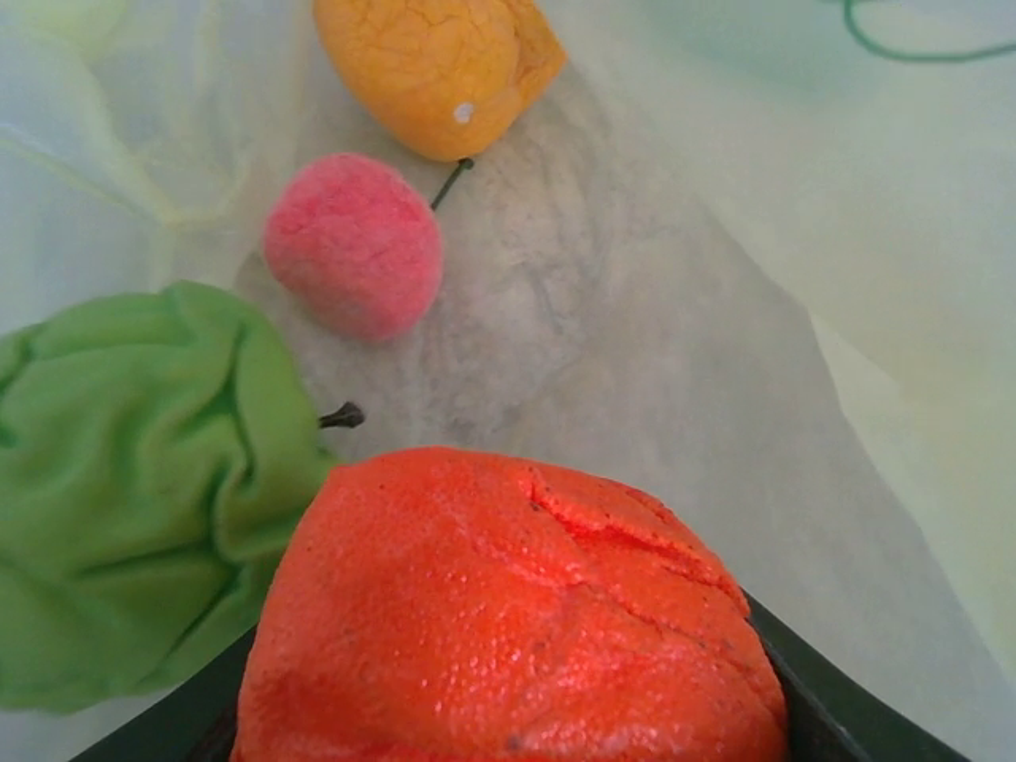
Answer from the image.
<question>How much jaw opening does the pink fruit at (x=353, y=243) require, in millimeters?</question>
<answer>42 mm.</answer>
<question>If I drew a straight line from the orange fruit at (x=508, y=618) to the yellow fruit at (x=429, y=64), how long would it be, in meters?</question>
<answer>0.131 m.</answer>
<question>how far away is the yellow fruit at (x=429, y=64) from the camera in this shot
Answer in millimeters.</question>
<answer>147 mm.</answer>
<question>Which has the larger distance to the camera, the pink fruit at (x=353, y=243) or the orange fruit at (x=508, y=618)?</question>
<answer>The pink fruit.</answer>
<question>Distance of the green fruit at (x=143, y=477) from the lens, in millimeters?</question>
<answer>86 mm.</answer>
